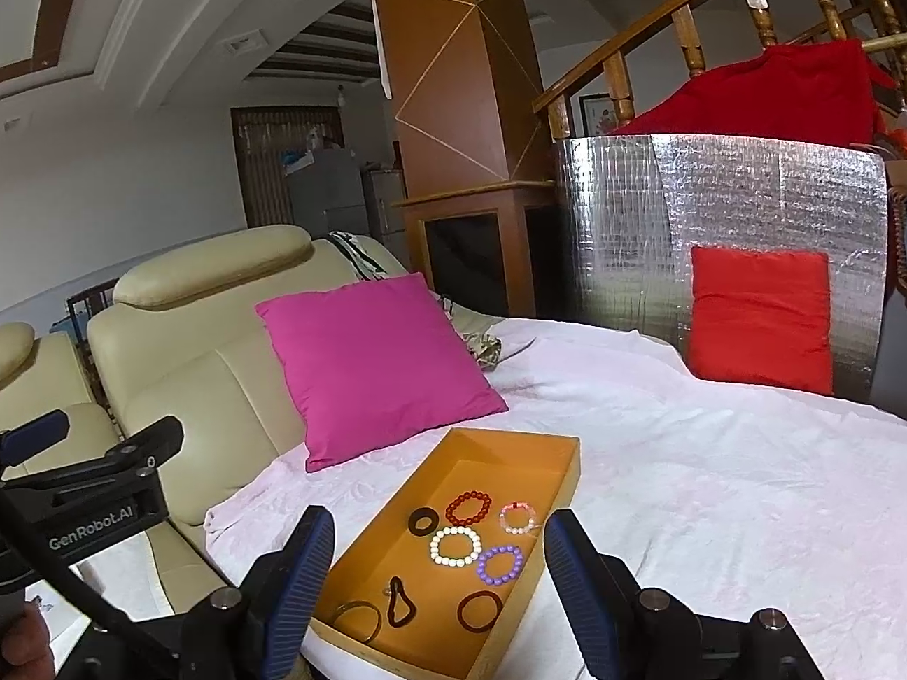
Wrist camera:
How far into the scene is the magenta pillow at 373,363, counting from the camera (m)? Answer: 0.772 m
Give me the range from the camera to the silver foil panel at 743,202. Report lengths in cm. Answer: 82.6 cm
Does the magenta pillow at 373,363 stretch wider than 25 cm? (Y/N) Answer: Y
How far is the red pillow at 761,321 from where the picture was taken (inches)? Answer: 31.9 in
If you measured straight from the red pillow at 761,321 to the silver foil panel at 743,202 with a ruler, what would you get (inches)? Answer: 13.0 in
